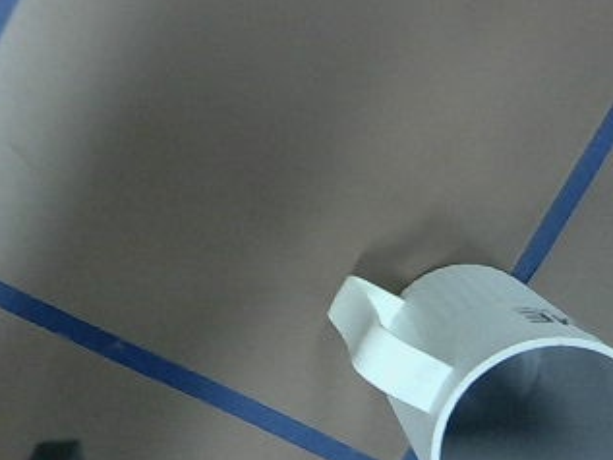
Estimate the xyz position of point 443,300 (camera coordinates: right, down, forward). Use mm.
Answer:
(53, 27, 354)

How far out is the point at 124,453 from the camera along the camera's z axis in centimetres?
38.8

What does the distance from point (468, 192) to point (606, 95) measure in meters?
0.071

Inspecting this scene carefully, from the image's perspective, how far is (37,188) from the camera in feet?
1.162

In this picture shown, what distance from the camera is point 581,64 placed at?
1.229ft

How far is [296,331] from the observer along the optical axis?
0.386m

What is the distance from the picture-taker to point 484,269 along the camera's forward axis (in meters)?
0.382

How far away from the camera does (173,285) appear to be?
14.67 inches

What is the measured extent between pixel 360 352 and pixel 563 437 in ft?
0.341

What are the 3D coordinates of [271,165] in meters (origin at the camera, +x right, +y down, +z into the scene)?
(-0.014, -0.027, 0.366)

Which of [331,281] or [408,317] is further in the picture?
[331,281]

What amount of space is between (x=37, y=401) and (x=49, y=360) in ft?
0.060

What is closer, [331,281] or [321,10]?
[321,10]

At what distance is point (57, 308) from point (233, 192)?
8.6cm

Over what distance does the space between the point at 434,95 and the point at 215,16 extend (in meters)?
0.096

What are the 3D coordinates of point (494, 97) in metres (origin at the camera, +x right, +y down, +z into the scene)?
(0.078, -0.055, 0.373)

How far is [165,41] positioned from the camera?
0.347 meters

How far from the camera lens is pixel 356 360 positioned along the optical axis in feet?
1.031

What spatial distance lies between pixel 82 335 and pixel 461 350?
157mm

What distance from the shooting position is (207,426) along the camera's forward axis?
1.283ft

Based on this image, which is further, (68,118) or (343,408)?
(343,408)
